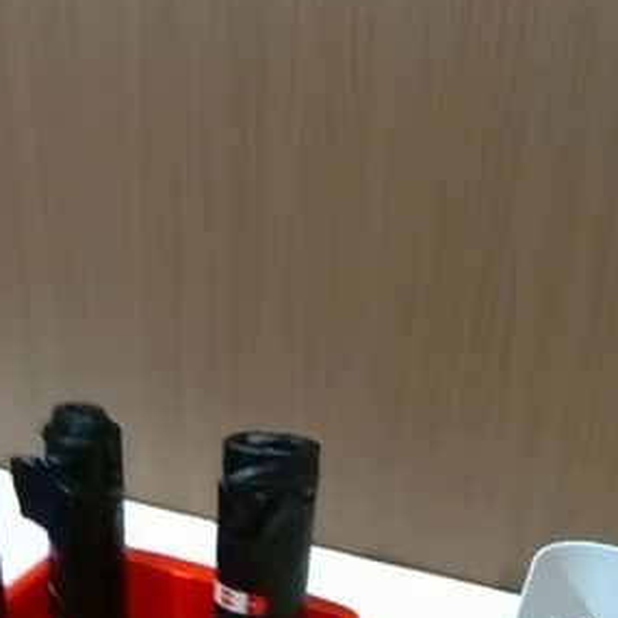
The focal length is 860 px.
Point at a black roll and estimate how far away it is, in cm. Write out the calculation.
Position in the image: (269, 465)
Opposite edges: (215, 592), (303, 601)
Size in pixels = √((303 − 215)² + (601 − 592)²) = 88 px
Actual size ≈ 4.3 cm
Depth = focal length × actual size / size in pixels = 860 × 4.3 / 88 = 42.0 cm
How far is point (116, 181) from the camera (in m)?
0.590
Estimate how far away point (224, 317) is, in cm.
59.9
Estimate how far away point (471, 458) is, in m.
0.574
